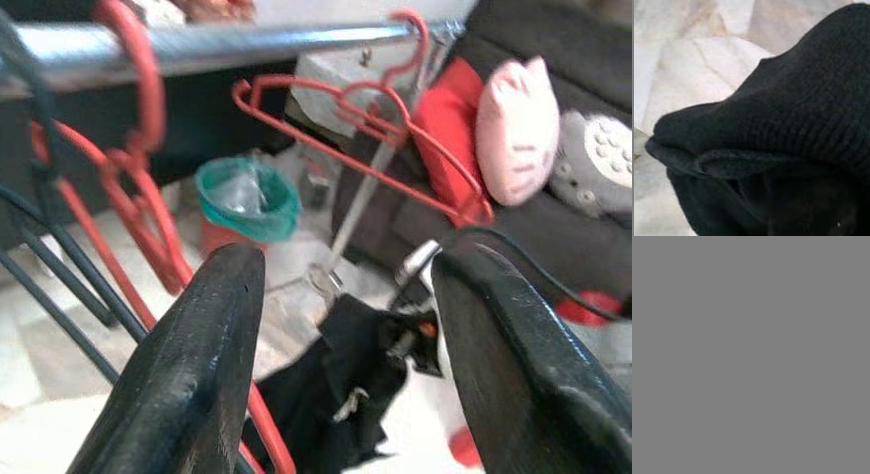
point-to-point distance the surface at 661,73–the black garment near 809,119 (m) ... 0.829
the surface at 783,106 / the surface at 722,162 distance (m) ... 0.017
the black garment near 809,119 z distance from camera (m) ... 0.055
